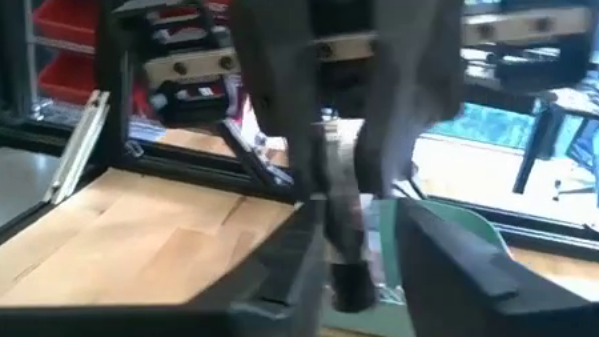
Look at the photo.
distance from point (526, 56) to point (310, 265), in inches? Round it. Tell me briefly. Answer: Around 6 in, point to point.
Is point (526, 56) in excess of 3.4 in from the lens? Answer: Yes
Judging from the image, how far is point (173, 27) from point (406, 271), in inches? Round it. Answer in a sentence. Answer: My estimate is 6 in.
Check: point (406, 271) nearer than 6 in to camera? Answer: Yes
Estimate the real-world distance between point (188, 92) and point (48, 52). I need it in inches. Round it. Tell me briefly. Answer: Roughly 102 in in a straight line.
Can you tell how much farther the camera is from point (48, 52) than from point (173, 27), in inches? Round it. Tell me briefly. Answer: Roughly 85 in.
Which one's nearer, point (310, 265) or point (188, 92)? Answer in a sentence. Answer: I'd say point (310, 265).
